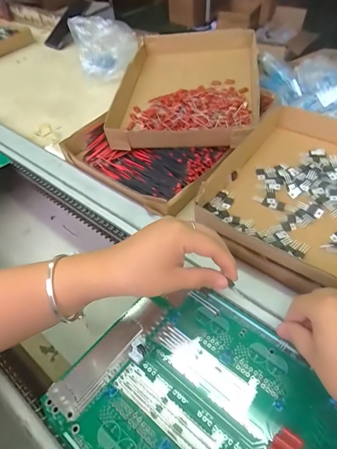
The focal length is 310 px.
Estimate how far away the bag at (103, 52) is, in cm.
64.1
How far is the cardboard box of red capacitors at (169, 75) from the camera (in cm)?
52.7
